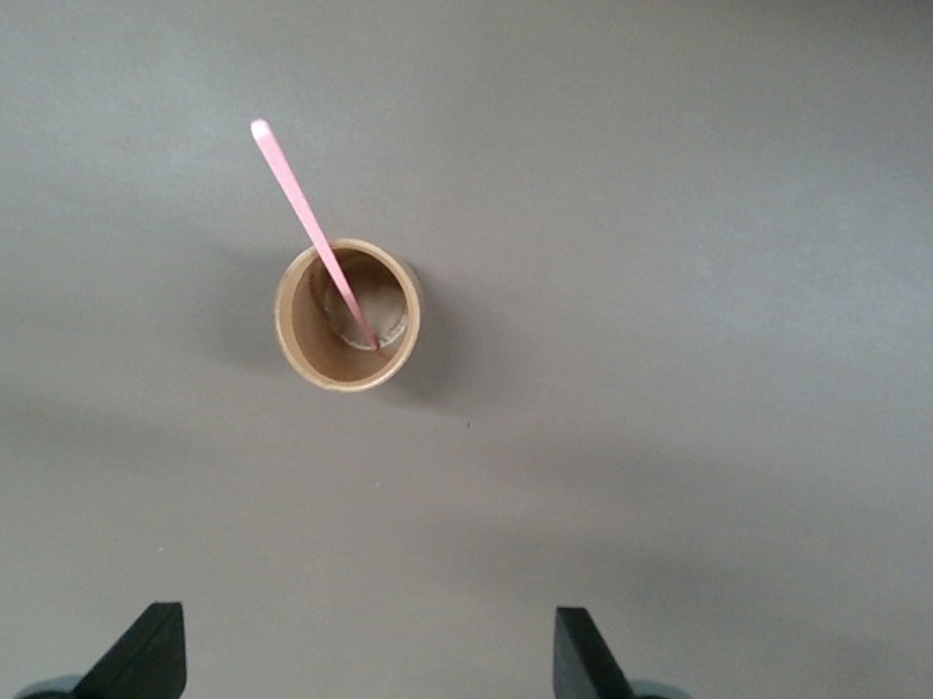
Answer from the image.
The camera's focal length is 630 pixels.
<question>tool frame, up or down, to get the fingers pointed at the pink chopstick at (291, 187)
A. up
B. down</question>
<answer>A</answer>
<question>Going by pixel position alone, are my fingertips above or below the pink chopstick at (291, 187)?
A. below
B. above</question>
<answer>A</answer>
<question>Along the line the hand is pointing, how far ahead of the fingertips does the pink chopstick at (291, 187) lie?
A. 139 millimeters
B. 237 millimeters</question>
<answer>A</answer>
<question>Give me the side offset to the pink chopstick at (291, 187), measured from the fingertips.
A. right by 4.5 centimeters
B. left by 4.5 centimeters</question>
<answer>B</answer>
